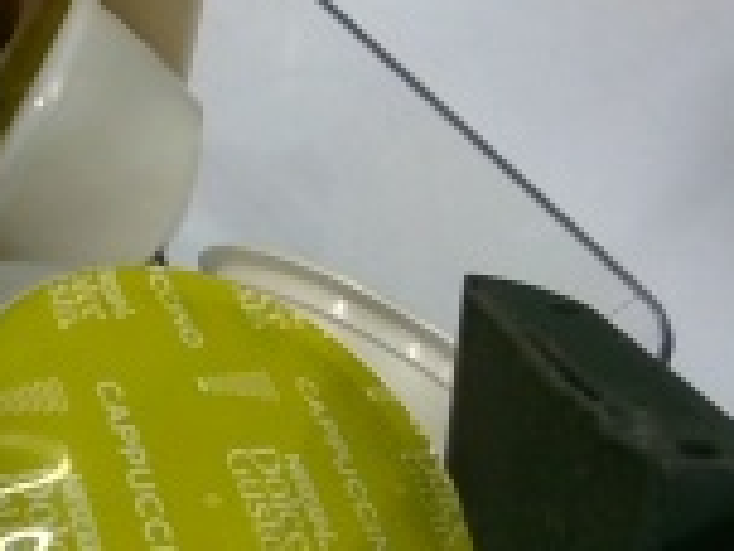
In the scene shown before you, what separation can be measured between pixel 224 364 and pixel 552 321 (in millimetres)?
30

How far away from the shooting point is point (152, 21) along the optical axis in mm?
162

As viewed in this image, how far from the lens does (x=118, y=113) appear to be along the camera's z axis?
0.466ft

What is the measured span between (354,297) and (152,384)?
56 mm

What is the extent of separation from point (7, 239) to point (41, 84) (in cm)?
2.1

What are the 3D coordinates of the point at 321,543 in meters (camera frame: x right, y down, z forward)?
(-0.004, 0.020, 0.079)

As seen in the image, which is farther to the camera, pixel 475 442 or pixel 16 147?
pixel 16 147

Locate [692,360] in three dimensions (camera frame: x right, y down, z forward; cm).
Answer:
(9.2, 2.5, 33.5)

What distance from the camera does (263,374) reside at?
3.45 inches

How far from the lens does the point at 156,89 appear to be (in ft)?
0.490

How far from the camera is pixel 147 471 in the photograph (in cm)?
7.5

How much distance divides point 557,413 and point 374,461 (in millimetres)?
15

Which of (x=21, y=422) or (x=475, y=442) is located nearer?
(x=21, y=422)

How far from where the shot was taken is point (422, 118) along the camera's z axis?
0.372 meters

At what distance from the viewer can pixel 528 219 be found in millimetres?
354

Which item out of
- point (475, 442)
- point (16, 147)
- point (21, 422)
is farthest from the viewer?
point (16, 147)

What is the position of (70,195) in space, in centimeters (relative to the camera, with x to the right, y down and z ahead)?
(-4.0, -1.1, 13.9)

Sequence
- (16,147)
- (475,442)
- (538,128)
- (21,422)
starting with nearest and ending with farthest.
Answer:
1. (21,422)
2. (475,442)
3. (16,147)
4. (538,128)

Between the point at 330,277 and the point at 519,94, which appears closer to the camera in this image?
the point at 330,277

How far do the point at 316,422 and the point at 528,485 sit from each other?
0.018 metres

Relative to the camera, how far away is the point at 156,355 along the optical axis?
0.083m

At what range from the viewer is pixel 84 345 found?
0.081m
